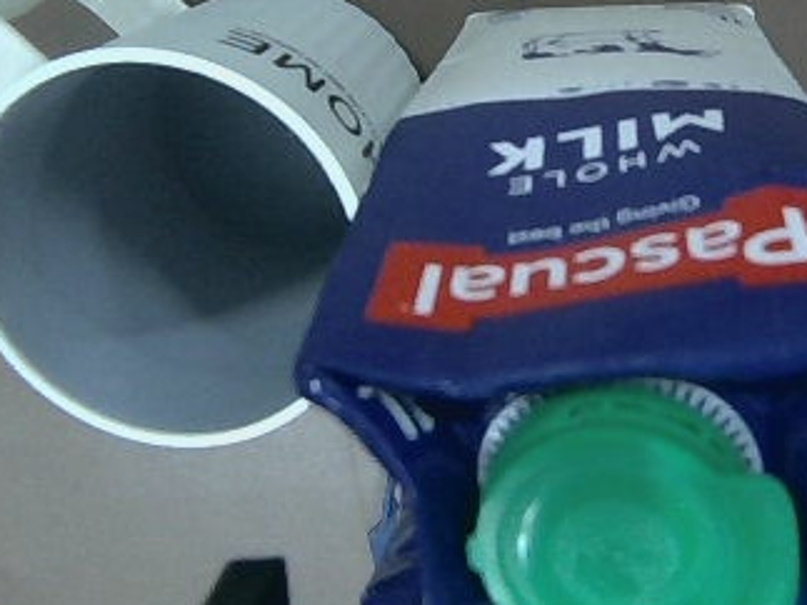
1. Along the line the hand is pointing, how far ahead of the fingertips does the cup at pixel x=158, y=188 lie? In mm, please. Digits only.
147
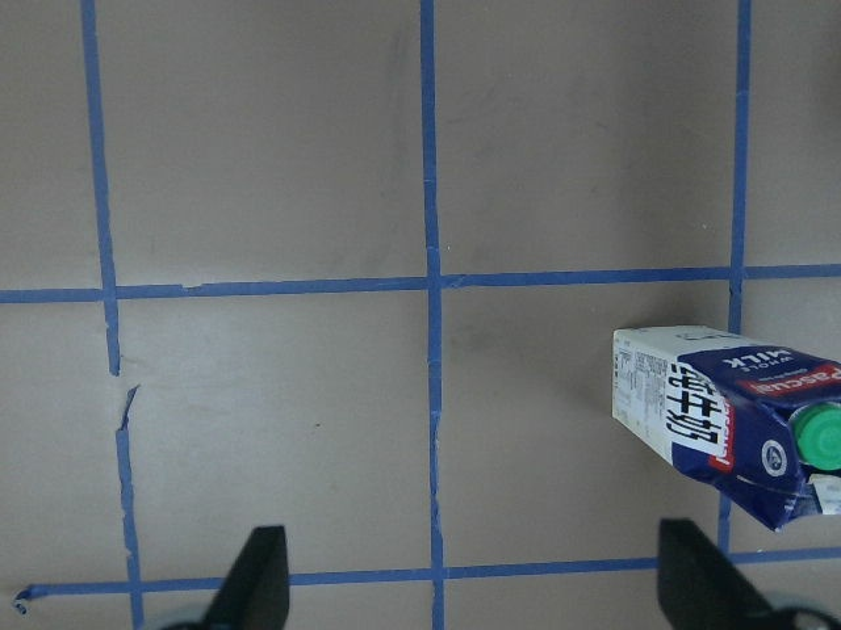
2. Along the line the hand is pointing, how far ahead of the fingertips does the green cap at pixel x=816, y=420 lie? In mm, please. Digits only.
136
